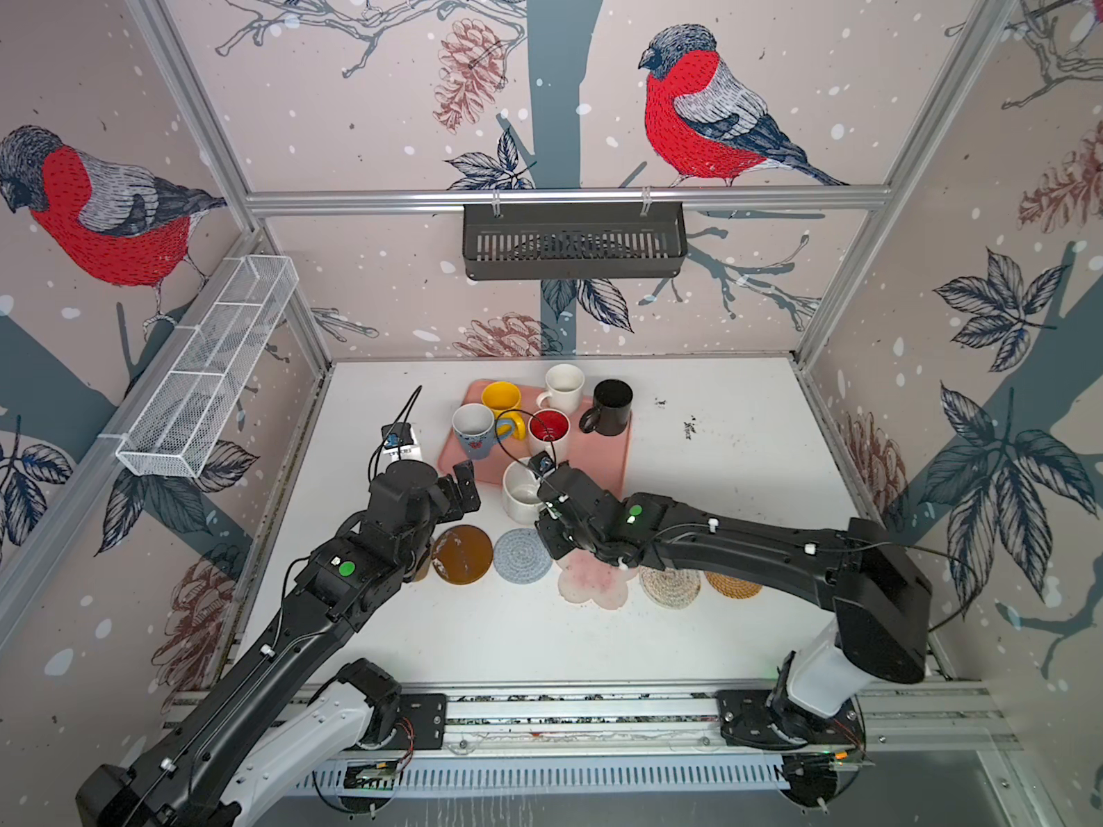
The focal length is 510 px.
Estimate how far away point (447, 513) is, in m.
0.667
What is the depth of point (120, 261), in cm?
70.0
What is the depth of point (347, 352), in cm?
125.8
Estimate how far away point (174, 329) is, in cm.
77.6
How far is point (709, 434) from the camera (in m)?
1.094
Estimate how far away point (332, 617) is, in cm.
48.1
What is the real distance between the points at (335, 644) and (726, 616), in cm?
65.0
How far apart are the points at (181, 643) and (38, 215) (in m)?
0.628
